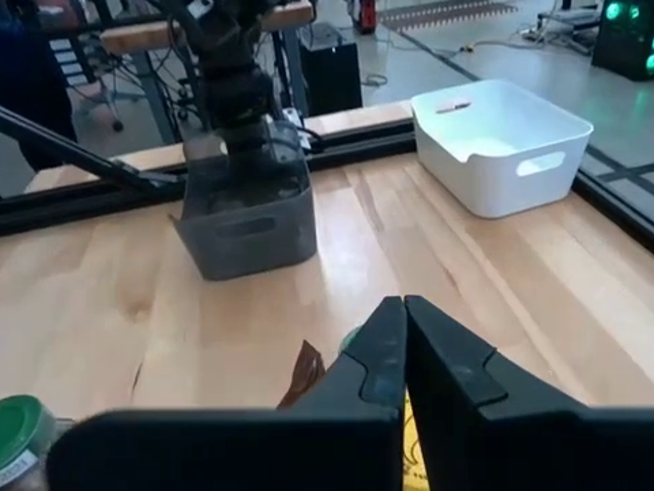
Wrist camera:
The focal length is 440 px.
1 m — is the spot at pixel x=596, y=66 closer than that to the camera? Reply YES or NO. -> NO
What depth does the camera see the spot at pixel x=514, y=388 at (m)? -> Along the camera's viewing axis, the spot at pixel x=514, y=388 is 0.06 m out.
Seen from the camera, which is farther off, the spot at pixel x=207, y=336 or the spot at pixel x=589, y=55? -> In this photo, of the spot at pixel x=207, y=336 and the spot at pixel x=589, y=55, the more distant one is the spot at pixel x=589, y=55.
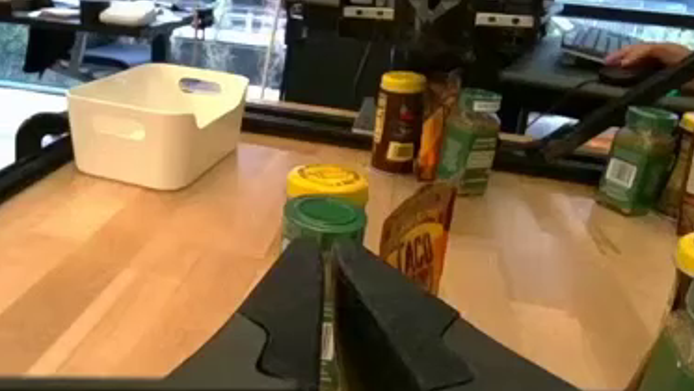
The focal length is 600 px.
0.6 m — is the spot at pixel x=229, y=231 closer than that to the camera? Reply YES or NO. -> YES
What depth does the camera see the spot at pixel x=514, y=293 at (m)? -> Along the camera's viewing axis, the spot at pixel x=514, y=293 is 0.49 m out.
Seen from the camera, which is farther off, the spot at pixel x=603, y=174 or the spot at pixel x=92, y=51? -> In this photo, of the spot at pixel x=603, y=174 and the spot at pixel x=92, y=51, the more distant one is the spot at pixel x=92, y=51.
